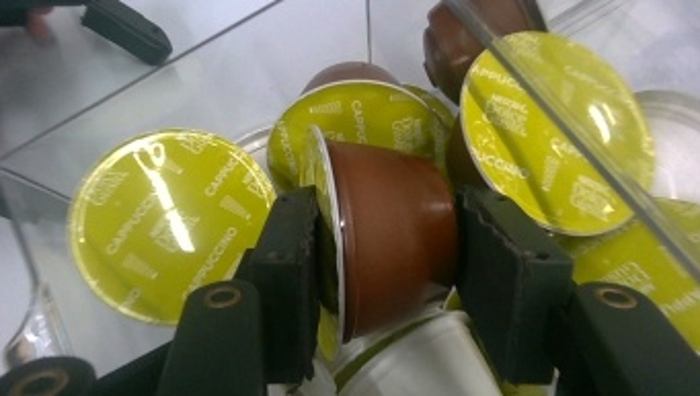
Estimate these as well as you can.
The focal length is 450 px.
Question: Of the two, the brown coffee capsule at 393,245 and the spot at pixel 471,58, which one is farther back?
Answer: spot at pixel 471,58

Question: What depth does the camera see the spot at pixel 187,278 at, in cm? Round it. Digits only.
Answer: 11

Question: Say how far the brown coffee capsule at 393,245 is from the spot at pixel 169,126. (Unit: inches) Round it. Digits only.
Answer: 7

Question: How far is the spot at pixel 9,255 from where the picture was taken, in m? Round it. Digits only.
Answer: 0.20

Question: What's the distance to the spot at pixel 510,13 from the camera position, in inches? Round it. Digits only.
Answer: 5

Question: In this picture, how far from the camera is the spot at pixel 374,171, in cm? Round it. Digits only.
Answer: 9

